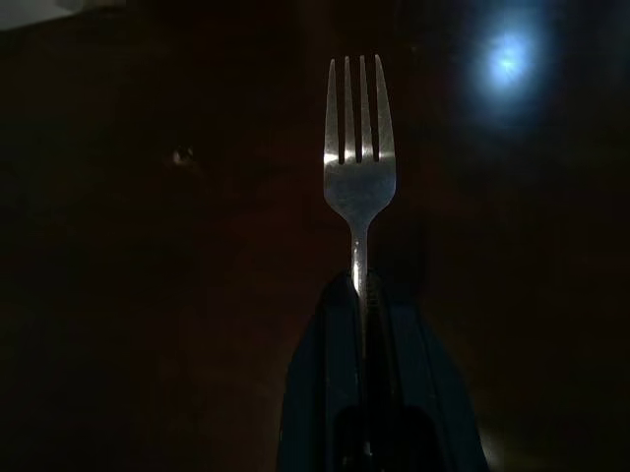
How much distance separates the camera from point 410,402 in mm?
68 millimetres
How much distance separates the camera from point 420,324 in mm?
82 millimetres
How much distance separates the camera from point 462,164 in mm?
214 millimetres
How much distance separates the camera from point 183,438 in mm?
169 millimetres
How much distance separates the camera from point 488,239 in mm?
188 millimetres
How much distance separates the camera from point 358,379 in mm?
73 millimetres
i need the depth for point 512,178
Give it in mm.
203 millimetres
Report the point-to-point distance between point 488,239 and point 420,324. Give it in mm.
123 millimetres
